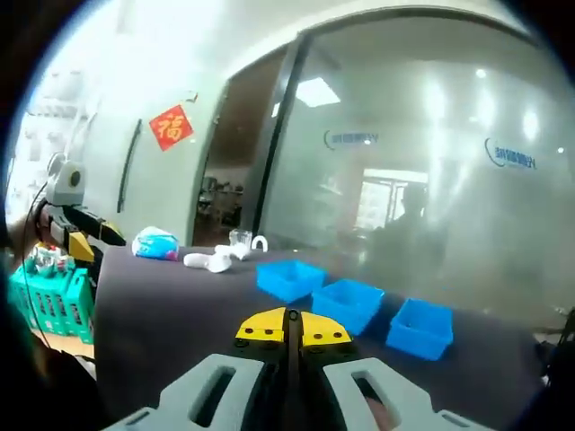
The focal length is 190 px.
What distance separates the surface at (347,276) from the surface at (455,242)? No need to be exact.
40 cm

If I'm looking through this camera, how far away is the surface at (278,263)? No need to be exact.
51 cm

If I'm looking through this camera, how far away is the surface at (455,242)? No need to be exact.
42 cm

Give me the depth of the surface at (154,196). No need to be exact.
126 cm

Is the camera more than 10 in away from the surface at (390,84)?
Yes

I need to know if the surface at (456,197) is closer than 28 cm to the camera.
No

